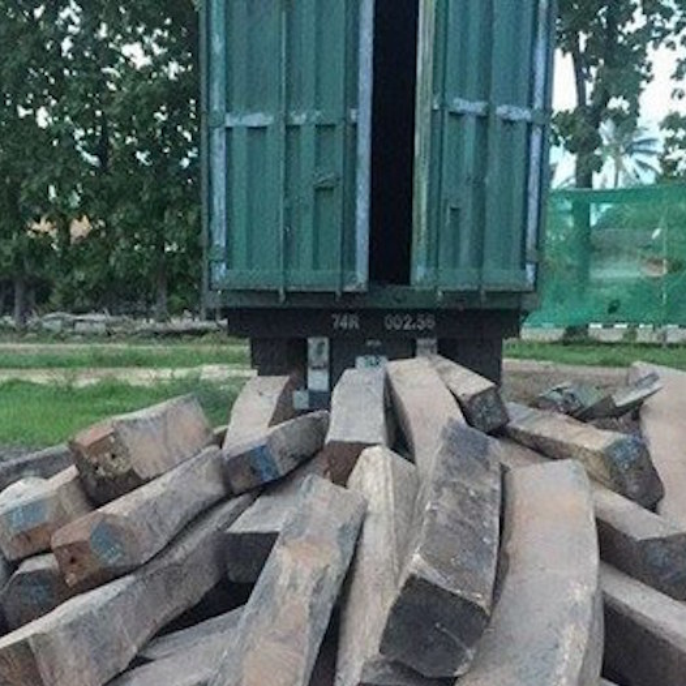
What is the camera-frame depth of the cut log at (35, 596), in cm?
223.8
